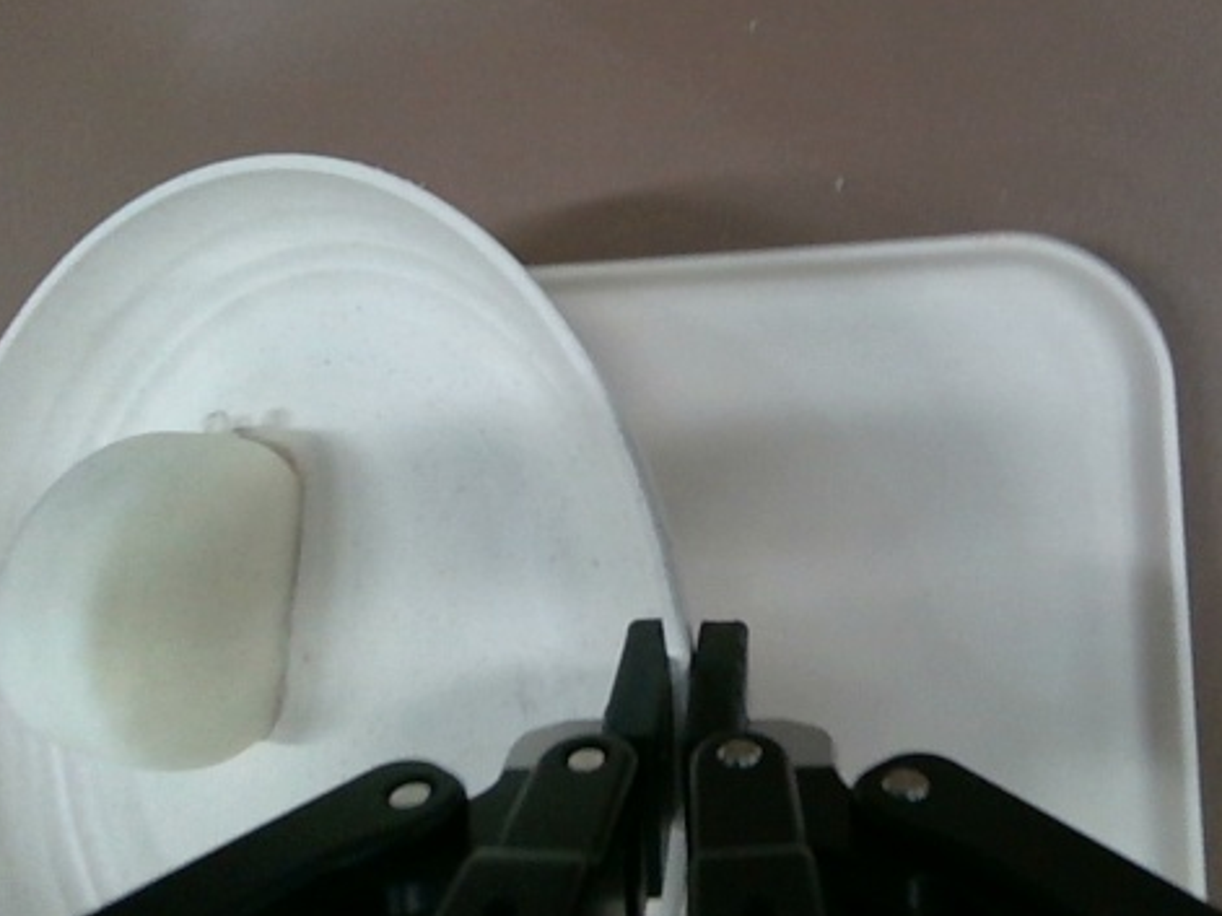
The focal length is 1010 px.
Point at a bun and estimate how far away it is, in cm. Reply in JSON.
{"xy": [151, 595], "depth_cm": 17.7}
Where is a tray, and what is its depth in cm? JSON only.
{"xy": [956, 515], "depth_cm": 22.4}
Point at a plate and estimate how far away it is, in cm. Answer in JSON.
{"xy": [387, 359], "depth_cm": 19.5}
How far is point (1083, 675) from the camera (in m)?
0.213
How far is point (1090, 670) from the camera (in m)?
0.213
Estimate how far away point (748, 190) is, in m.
0.250
